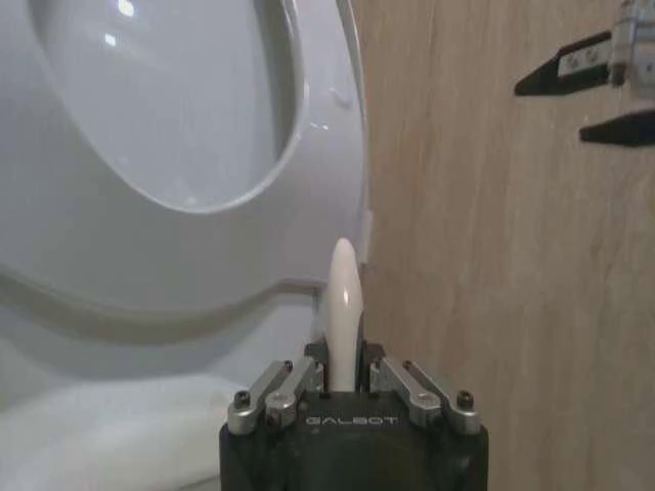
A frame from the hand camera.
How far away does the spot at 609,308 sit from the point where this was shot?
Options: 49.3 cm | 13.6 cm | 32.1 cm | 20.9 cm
49.3 cm
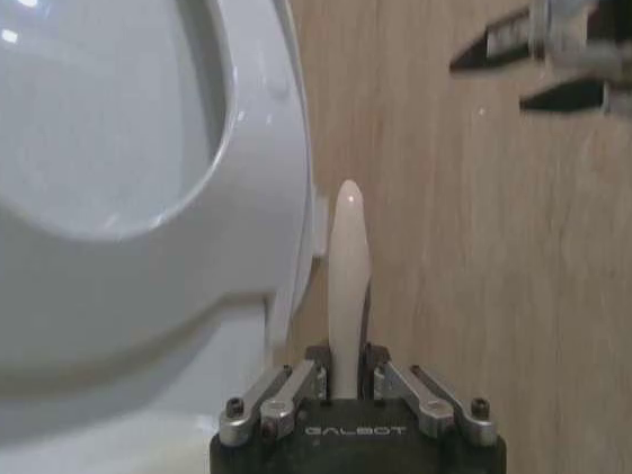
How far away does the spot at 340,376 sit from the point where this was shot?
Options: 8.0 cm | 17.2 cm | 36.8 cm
17.2 cm
